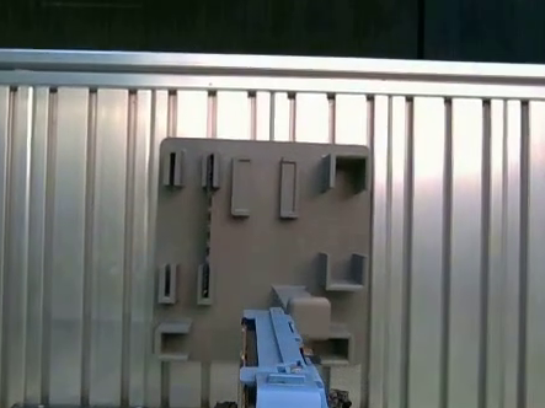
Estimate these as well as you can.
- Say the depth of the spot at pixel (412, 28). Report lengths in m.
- 1.350 metres
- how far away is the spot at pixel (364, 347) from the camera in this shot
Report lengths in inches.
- 19.0 inches
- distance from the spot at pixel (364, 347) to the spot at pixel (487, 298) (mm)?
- 135 millimetres
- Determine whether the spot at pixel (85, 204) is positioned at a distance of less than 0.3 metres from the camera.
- No
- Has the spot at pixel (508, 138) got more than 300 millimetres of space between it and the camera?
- Yes
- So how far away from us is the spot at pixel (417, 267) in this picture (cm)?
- 49.4 centimetres
